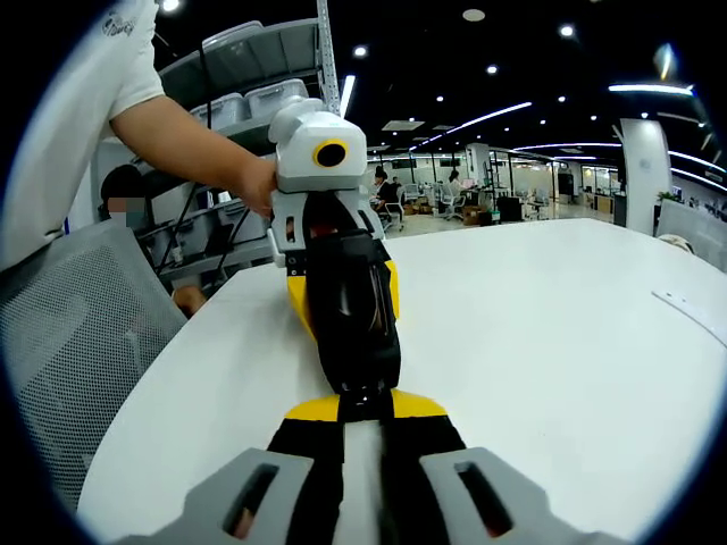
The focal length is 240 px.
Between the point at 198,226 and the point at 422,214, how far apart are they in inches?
201.92

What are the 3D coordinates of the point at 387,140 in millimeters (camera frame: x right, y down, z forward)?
(491, -3395, 5125)

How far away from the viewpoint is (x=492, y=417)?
0.098 m

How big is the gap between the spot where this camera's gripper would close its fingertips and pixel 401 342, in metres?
0.057

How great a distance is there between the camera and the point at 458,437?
64mm

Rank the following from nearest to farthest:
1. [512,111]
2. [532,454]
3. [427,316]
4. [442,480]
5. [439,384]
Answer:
[442,480] < [532,454] < [439,384] < [427,316] < [512,111]

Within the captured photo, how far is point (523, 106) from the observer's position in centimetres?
295.4

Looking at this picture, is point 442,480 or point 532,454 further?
point 532,454

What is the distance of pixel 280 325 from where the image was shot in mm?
225

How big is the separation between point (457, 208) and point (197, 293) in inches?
188.78

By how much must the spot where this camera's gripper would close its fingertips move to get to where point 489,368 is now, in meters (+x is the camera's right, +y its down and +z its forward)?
(0.073, -0.006, 0.006)

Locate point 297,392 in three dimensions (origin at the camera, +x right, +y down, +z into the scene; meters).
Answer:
(-0.045, 0.072, 0.138)

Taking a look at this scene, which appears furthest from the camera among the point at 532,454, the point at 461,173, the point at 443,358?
the point at 461,173

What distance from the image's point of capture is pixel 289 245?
17.7 centimetres

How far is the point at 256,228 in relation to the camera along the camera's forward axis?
1.097m

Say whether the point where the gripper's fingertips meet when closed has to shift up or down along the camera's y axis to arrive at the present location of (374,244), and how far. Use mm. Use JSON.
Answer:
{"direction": "up", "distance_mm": 83}

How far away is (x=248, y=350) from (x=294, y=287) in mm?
80

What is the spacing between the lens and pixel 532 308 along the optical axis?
18.3cm

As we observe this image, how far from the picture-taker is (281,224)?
185mm

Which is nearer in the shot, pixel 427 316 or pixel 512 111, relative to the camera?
pixel 427 316

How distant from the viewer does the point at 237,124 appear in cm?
71.5

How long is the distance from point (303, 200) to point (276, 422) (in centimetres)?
17.7

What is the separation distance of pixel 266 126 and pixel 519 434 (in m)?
1.084

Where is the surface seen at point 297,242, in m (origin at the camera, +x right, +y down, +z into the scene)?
(-0.055, -0.029, 0.181)

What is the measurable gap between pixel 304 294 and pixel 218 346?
117 mm

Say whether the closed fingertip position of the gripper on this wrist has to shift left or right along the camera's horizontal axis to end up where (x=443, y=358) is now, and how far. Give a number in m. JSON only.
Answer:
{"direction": "right", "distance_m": 0.047}

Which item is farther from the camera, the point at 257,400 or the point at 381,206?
the point at 381,206
